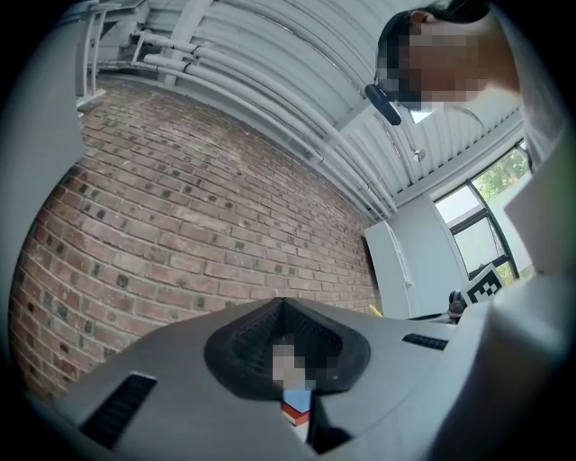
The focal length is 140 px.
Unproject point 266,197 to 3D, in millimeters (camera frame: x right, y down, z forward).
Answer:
(-119, -193, 770)

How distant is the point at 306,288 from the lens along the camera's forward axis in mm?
664

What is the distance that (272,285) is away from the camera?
55.7 cm

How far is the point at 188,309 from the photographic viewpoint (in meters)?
0.334

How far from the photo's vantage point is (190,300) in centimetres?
34.9

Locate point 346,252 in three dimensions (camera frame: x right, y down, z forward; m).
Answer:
(0.514, 0.188, 1.106)

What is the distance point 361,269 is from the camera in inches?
45.58

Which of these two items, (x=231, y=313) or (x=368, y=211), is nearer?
(x=231, y=313)

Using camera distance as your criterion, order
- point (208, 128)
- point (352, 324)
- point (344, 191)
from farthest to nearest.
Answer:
point (344, 191) > point (208, 128) > point (352, 324)

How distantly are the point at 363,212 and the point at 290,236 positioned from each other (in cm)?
185.4

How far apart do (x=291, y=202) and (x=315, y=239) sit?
11.70 inches

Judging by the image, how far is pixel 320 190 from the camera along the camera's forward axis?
131.1 centimetres

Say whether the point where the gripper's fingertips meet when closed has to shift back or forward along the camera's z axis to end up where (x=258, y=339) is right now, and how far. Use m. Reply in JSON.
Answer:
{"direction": "back", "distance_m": 0.034}

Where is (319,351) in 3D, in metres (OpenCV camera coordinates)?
(0.020, 0.075, 0.066)

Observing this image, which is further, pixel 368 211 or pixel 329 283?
pixel 368 211

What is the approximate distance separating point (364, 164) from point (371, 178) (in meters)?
0.277

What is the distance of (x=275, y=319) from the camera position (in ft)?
0.313

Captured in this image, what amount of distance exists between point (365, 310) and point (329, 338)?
1234mm

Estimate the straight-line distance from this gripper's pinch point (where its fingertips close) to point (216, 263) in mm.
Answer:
440

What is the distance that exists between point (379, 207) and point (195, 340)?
8.461ft

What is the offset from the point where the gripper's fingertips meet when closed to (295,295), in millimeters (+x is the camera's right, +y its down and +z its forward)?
(31, 255, 496)

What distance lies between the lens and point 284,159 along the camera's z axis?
113.4 cm

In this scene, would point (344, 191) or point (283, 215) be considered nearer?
point (283, 215)

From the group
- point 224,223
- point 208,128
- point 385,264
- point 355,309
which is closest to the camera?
point 224,223

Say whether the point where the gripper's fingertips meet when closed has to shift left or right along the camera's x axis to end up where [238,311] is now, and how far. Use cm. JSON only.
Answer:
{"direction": "left", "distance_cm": 4.3}

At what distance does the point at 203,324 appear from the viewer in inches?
2.49

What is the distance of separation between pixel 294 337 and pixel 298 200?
3.054 ft
